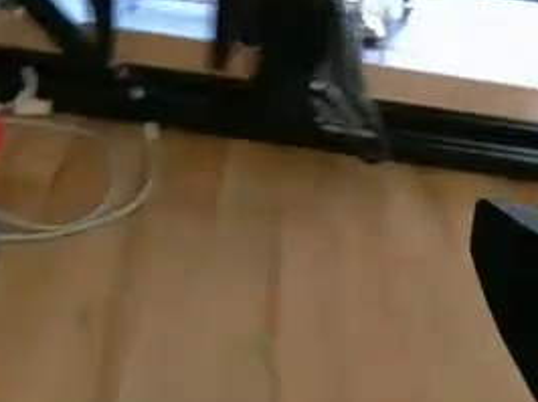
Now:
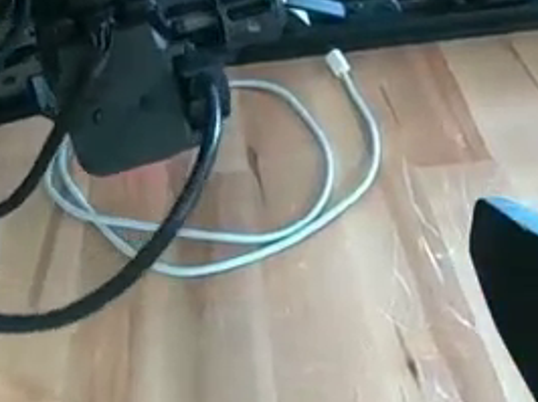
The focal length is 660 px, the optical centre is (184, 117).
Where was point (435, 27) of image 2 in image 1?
[228, 124]
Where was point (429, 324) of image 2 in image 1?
[110, 296]
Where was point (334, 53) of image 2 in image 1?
[151, 124]
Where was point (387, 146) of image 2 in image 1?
[155, 191]
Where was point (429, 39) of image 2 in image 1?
[223, 133]
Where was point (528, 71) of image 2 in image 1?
[279, 170]
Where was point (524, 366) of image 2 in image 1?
on the gripper
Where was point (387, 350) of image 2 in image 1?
[73, 303]
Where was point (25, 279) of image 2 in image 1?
out of view
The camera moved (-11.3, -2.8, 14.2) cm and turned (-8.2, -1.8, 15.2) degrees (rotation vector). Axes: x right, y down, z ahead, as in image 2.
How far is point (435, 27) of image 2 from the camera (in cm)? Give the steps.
Match in image 1: (228, 124)
Lens distortion: small
With the camera's turn undone = (228, 124) rotated by (8.2, 1.8, -15.2) degrees = (237, 15)
Shift in x = 237 - 435 = -198 px
Pixels from centre = 237 - 184 = 53 px
Depth = (focal length * move right - pixels from centre * move ahead) / shift = (660 * (-11.3) - 53 * 14.2) / (-198) = (-7458 - 752.6) / (-198) = -8210.6 / (-198) = 41.5 cm
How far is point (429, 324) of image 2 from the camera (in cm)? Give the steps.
Match in image 1: (110, 296)
Lens distortion: small
With the camera's turn undone = (110, 296) rotated by (8.2, 1.8, -15.2) degrees = (168, 208)
Shift in x = 168 - 429 = -261 px
Pixels from centre = 168 - 184 = -16 px
Depth = (focal length * move right - pixels from centre * move ahead) / shift = (660 * (-11.3) - (-16) * 14.2) / (-261) = (-7458 - (-227.2)) / (-261) = -7230.8 / (-261) = 27.7 cm
